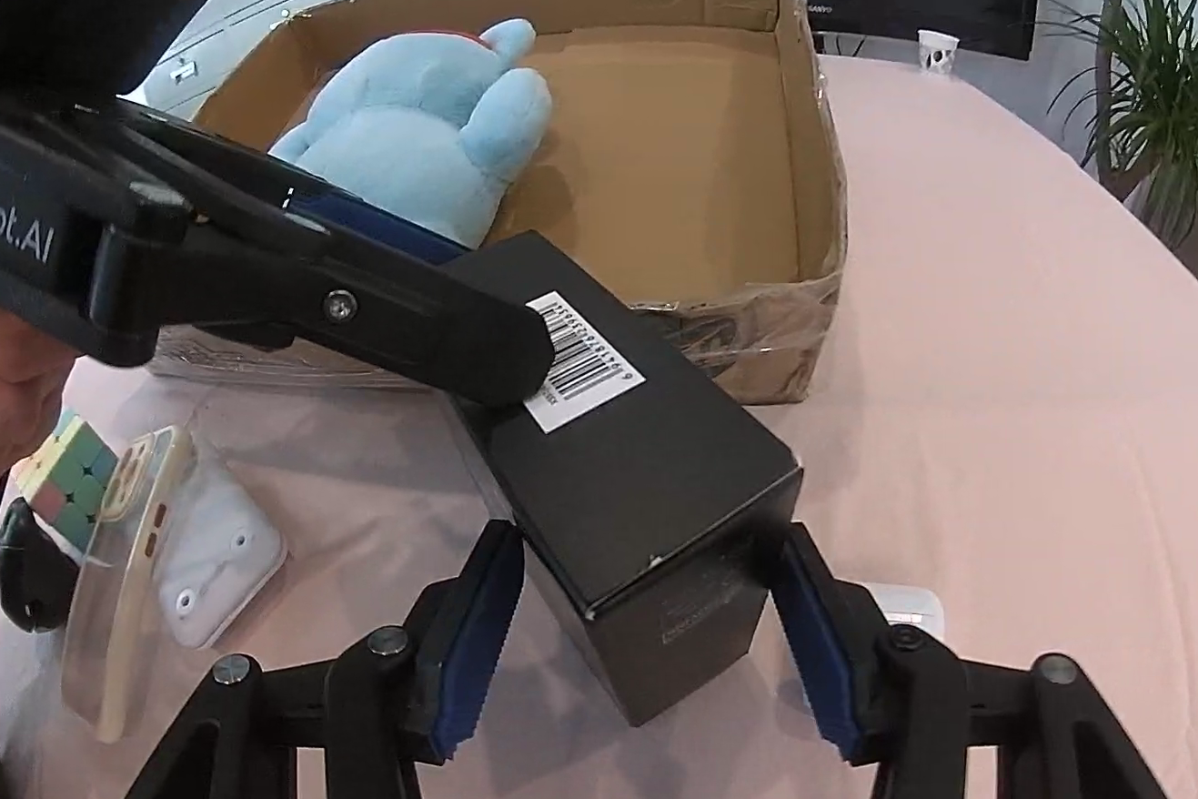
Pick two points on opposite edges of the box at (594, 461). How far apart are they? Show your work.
Physical span ≈ 4.7 cm
Endpoints: (512, 516), (711, 384)
Apparent span = √((711 − 512)² + (516 − 384)²) = 239 px
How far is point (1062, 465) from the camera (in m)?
0.201
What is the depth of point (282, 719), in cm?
6.1
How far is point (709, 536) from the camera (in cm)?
9.4
